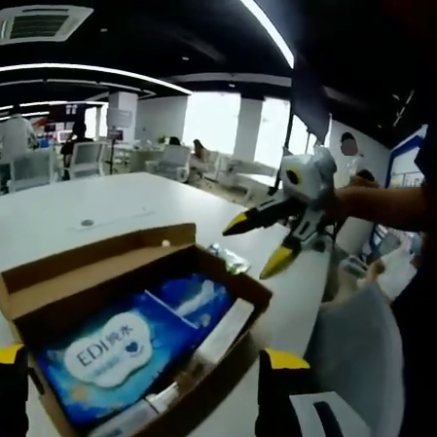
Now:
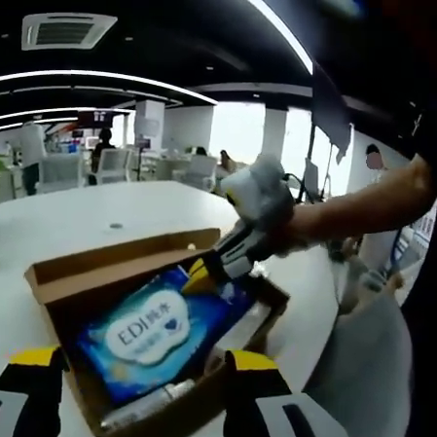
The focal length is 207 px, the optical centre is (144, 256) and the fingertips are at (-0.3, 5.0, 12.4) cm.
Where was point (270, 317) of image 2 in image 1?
[253, 316]
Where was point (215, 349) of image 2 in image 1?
[196, 356]
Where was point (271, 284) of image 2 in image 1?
[254, 281]
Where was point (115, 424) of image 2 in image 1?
out of view
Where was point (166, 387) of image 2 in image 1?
[148, 400]
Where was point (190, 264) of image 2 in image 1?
[165, 264]
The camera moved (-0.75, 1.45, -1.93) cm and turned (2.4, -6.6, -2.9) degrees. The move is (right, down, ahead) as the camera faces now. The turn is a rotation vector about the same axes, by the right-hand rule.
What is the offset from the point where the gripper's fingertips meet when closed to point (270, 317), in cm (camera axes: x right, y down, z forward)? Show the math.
Same point in image 1: (253, 316)
Lens distortion: too large to triangulate
Estimated depth ~ 23.9 cm
Right of the camera ~ 17.4 cm
Down from the camera ~ 8.4 cm
Offset = (right, down, depth) - fingertips = (17.4, 8.4, 23.9) - (-0.3, 5.0, 12.4) = (17.7, 3.4, 11.5) cm
If I closed now, would that point be between the fingertips? no
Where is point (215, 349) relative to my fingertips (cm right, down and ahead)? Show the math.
Same point in image 1: (196, 356)
Lens distortion: significant, but it mostly cancels in the depth
With the camera's turn undone = (196, 356) rotated by (-2.4, 6.6, 2.9) degrees = (218, 374)
Parallax in y = 374 - 349 = 25 px
Pixels from centre = 374 - 256 = 118 px
Depth = (focal length * move down - pixels from centre * move ahead) / parallax = (207 * 1.45 - 118 * (-1.93)) / 25 = (300.15 - (-227.74)) / 25 = 527.89 / 25 = 21.1 cm
Right of the camera ~ 8.2 cm
Down from the camera ~ 10.7 cm
Offset = (right, down, depth) - fingertips = (8.2, 10.7, 21.1) - (-0.3, 5.0, 12.4) = (8.5, 5.7, 8.7) cm
If I closed now, would that point be between the fingertips? no
